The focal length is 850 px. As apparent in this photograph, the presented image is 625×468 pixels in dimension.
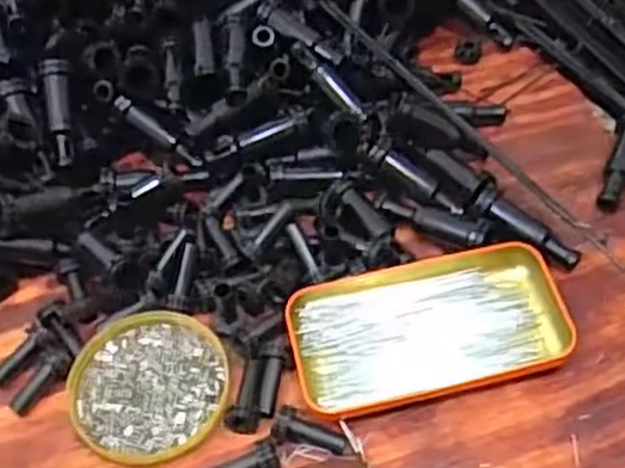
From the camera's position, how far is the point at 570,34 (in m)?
0.59

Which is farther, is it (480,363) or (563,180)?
(563,180)

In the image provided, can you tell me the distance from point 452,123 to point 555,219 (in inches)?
3.37

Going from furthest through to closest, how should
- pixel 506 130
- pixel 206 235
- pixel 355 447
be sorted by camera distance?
pixel 506 130 → pixel 206 235 → pixel 355 447

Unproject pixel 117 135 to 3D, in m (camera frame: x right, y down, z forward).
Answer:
(-0.125, -0.063, 0.551)

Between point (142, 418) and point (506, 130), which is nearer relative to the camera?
point (142, 418)

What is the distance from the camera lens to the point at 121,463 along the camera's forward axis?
0.44 metres

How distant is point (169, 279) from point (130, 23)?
0.19 metres

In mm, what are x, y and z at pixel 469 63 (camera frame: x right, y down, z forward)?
(111, -121, 602)

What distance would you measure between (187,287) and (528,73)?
28.3 cm

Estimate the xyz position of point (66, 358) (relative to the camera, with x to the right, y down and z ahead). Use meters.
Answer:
(-0.133, 0.068, 0.466)

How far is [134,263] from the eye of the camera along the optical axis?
18.87 inches

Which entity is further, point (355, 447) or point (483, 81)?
point (483, 81)

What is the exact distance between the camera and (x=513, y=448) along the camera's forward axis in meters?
0.42

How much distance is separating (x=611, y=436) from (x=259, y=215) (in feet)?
0.75

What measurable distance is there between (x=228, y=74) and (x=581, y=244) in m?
0.24

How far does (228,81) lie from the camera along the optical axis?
53.1 cm

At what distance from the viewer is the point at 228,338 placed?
469mm

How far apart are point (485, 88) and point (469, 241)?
149 millimetres

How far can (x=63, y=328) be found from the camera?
479mm

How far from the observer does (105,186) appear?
522 millimetres

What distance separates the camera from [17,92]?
521 mm

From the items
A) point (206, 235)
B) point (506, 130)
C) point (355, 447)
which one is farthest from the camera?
point (506, 130)
